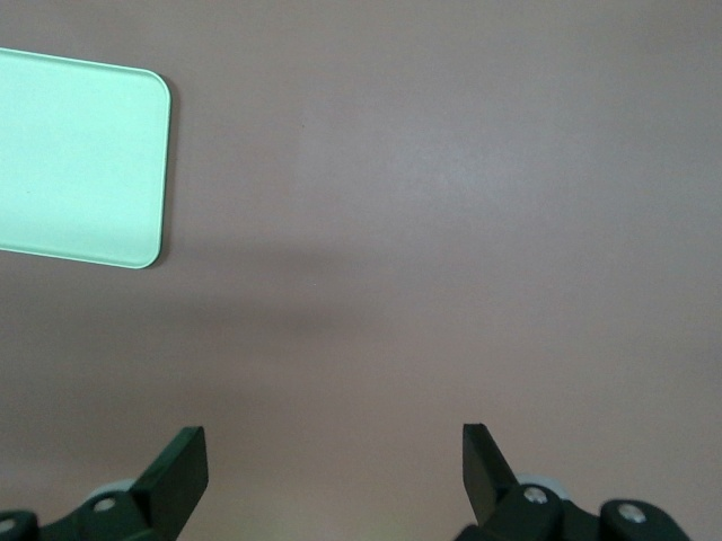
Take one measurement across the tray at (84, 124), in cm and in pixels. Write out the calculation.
Physical size ≈ 26.5 cm
Edge pixels: (73, 258), (86, 61)
Size in pixels = √((86 − 73)² + (258 − 61)²) = 197 px
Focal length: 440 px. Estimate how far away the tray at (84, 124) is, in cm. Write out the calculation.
Distance from the camera = focal length × physical size / size in pixels = 440 × 26.5 / 197 = 59.2 cm
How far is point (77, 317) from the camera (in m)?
0.627
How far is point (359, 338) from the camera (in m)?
0.623
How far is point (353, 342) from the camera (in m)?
0.624
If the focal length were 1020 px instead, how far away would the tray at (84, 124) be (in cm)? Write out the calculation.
Distance from the camera = focal length × physical size / size in pixels = 1020 × 26.5 / 197 = 137.2 cm
